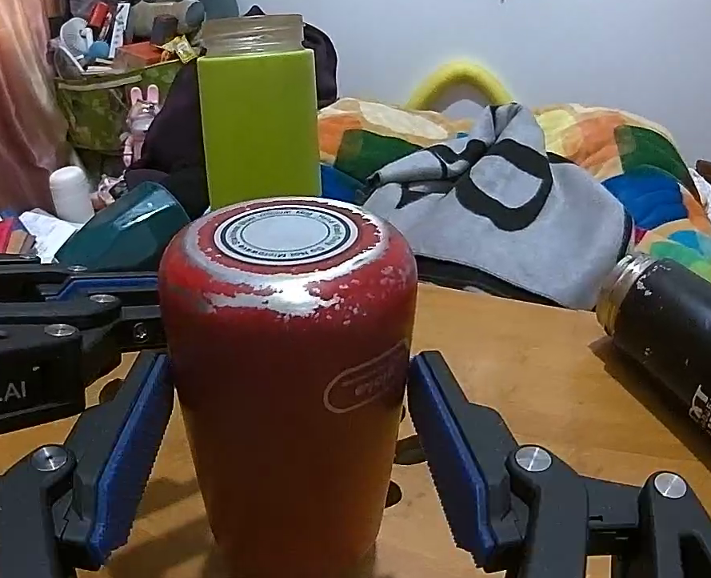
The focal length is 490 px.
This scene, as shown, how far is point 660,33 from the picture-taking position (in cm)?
125.9

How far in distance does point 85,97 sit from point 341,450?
1920 mm

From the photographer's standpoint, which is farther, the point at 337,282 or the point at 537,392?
the point at 537,392

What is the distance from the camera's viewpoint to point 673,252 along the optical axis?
1.634ft

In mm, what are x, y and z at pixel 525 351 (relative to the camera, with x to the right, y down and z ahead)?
(101, 38, 281)

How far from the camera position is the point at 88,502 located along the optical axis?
0.07 m

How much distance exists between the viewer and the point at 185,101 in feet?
3.07

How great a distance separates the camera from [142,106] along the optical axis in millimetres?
1069

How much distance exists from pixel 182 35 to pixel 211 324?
1.87 m

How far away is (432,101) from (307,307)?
1732 mm

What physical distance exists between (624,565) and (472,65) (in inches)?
68.21

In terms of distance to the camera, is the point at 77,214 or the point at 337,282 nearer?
the point at 337,282

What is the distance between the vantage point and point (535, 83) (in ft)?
5.00

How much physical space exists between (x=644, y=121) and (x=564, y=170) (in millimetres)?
438

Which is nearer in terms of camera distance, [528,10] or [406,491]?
[406,491]

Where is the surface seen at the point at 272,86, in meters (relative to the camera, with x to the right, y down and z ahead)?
(-0.038, -0.095, 0.217)

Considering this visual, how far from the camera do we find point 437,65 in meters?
1.61

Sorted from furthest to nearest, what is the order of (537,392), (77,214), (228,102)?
1. (77,214)
2. (537,392)
3. (228,102)

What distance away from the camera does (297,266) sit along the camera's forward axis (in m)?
0.10

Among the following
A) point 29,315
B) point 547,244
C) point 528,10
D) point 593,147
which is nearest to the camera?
point 29,315

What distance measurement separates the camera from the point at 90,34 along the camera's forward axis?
1.59m

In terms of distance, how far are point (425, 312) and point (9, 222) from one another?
2.617 ft

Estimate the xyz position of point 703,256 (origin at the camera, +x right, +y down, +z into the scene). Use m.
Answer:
(0.463, -0.028, 0.534)
